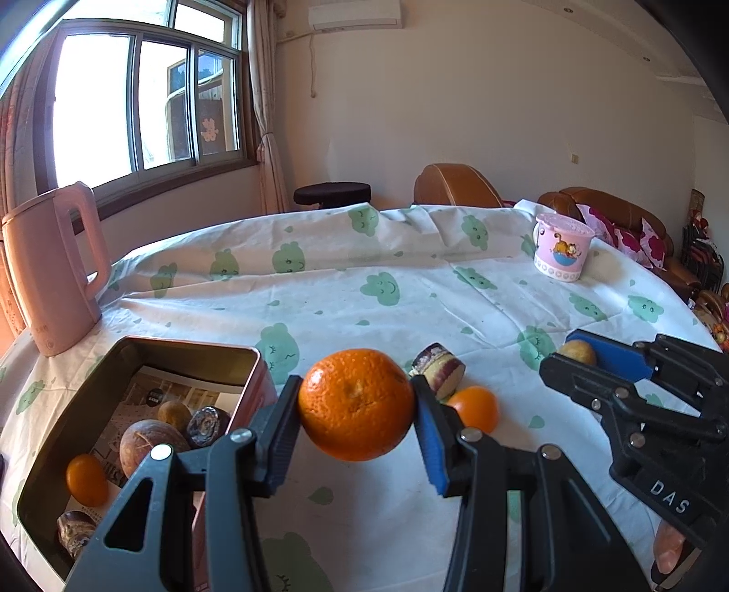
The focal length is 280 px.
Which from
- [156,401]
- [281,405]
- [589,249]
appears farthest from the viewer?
[589,249]

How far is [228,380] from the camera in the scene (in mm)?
196

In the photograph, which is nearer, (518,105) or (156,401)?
(156,401)

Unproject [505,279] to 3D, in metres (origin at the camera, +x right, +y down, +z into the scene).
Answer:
(0.202, -0.044, 0.339)

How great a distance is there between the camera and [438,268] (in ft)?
1.176

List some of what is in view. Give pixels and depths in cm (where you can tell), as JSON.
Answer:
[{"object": "large brown round fruit", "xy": [151, 444]}, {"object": "rectangular open metal tin", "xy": [192, 351], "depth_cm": 17.9}, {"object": "small smooth orange", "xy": [474, 408], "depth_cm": 14.7}]

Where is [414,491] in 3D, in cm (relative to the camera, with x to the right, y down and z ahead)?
(3.3, 10.1, 13.1)

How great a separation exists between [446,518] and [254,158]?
2446 millimetres

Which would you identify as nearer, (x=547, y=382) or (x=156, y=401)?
(x=547, y=382)

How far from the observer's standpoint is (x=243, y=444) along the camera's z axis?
0.070 meters

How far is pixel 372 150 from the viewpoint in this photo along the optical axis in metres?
2.129

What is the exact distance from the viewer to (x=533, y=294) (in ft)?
0.992

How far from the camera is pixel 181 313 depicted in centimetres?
27.9

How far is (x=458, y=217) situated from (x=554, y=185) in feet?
8.362

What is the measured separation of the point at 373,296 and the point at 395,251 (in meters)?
0.099

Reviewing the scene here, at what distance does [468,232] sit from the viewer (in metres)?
0.393

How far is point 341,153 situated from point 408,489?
2.536 meters

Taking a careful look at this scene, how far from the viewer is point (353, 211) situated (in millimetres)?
397
